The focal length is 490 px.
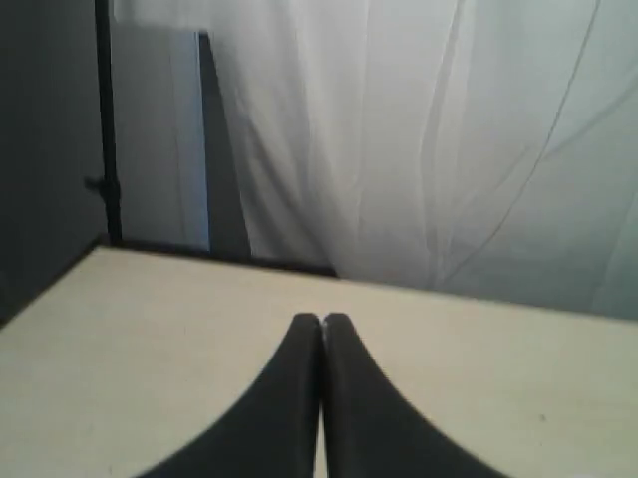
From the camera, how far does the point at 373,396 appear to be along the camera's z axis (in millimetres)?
79

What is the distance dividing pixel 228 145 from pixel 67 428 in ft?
1.778

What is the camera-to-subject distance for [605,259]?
2.410 ft

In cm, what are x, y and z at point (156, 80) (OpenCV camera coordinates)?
(-27.0, -22.9, 82.6)

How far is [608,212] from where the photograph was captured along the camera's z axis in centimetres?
70.4

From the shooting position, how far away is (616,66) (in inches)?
24.89

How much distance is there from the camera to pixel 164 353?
0.551m

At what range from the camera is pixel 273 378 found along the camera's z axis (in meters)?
0.085

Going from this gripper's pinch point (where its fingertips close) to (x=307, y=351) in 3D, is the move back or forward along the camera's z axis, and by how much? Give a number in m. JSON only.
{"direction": "back", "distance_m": 0.025}

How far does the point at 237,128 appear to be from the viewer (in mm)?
844

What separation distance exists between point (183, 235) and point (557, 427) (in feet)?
2.348

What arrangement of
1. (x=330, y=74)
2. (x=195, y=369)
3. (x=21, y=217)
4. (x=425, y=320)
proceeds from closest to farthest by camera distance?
(x=195, y=369) < (x=425, y=320) < (x=330, y=74) < (x=21, y=217)

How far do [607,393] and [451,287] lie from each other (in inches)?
12.16

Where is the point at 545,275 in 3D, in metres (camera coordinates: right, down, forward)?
(0.355, 0.091, 0.768)

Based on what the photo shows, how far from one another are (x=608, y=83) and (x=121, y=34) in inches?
28.29

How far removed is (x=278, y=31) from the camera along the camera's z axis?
0.723 m

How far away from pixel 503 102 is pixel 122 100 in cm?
61.4

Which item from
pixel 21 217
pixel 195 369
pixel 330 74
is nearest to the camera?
pixel 195 369

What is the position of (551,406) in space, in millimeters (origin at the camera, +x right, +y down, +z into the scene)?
(243, 197, 513)

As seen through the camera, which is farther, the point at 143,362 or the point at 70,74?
the point at 70,74

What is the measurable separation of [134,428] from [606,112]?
0.674m

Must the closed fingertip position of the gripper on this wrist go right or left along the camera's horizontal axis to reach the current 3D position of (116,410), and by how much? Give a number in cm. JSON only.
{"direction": "left", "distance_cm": 19.6}

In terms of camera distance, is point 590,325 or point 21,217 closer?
point 590,325

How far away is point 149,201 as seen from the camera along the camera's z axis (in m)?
0.938

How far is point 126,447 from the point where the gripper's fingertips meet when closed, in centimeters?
40.7

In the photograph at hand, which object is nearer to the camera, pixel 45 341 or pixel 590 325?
pixel 45 341

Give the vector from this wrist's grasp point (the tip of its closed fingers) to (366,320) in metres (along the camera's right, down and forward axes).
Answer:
(0.061, 0.099, 0.502)
